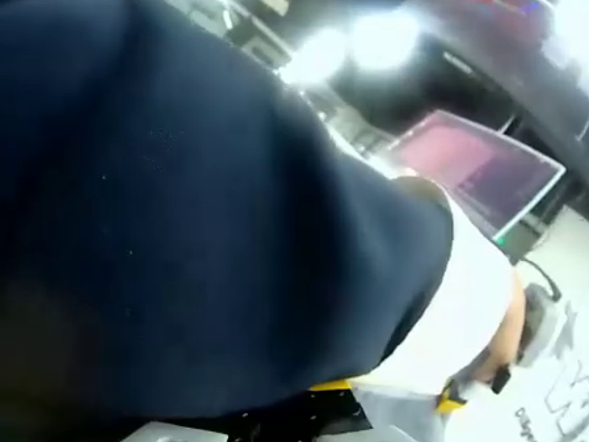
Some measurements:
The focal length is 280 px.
1. Range to pixel (495, 223)?
Roughly 29.2 centimeters from the viewpoint.
2. Range to pixel (454, 180)?
Roughly 38.5 centimeters from the viewpoint.
3. Range to pixel (438, 182)?
Roughly 40.4 centimeters from the viewpoint.
4. Range to pixel (476, 147)?
Roughly 39.0 centimeters from the viewpoint.
5. Range to pixel (318, 336)?
Roughly 6.6 centimeters from the viewpoint.
6. Range to pixel (463, 391)?
Roughly 20.4 centimeters from the viewpoint.
